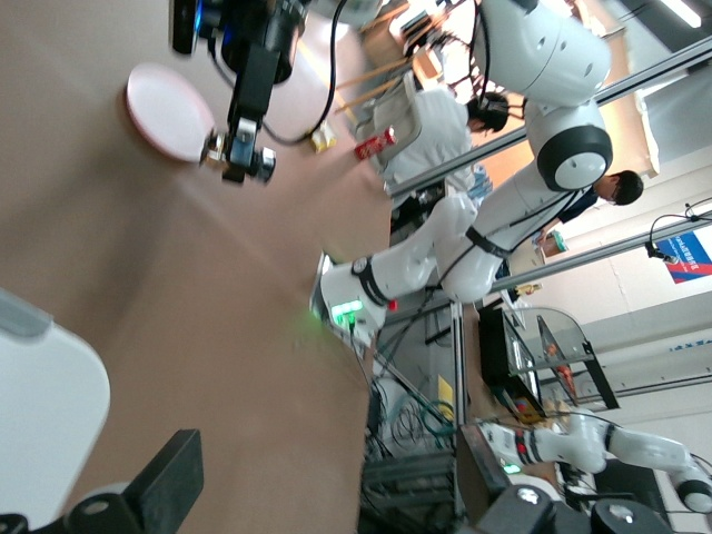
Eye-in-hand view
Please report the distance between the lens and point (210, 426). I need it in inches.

About 27.1 inches.

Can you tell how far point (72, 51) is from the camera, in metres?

About 0.711 metres.

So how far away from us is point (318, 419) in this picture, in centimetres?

About 91.6 centimetres.

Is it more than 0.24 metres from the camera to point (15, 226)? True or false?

True.

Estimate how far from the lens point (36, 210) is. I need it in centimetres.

About 57.6 centimetres.

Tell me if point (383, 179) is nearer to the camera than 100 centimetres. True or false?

False.

